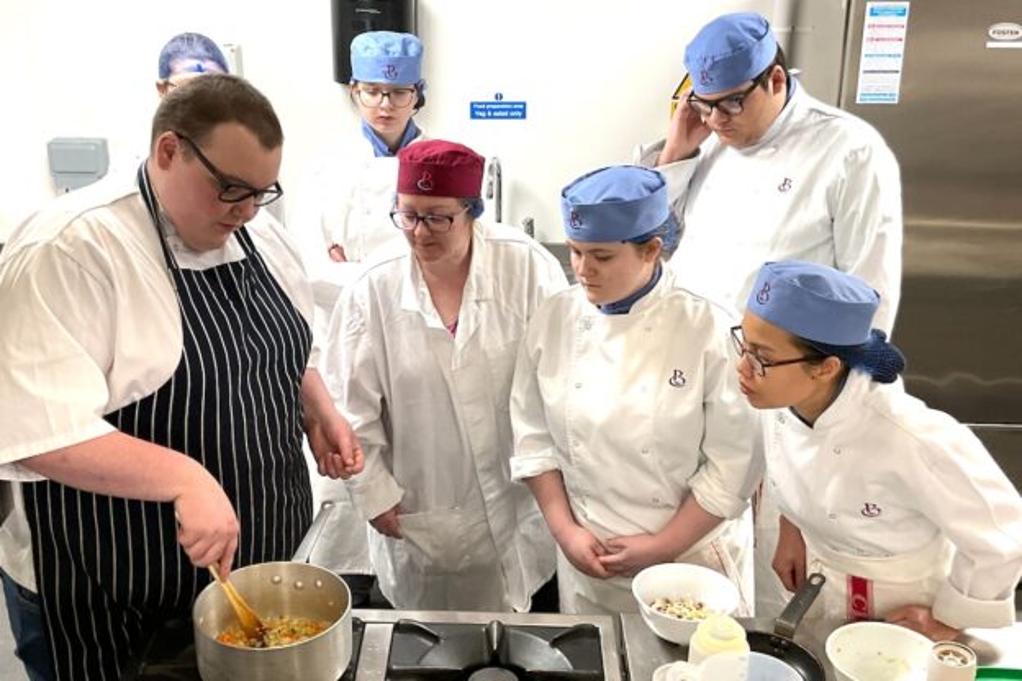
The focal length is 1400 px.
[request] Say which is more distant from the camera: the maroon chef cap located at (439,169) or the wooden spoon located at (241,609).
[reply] the maroon chef cap
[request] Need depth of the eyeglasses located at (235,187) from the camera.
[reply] around 2.23 m
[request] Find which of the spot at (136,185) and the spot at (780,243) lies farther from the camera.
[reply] the spot at (780,243)
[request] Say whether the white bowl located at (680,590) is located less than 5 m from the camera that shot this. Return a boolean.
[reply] true
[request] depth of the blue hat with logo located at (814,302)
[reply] around 2.30 m
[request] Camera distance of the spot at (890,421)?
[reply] around 2.32 m
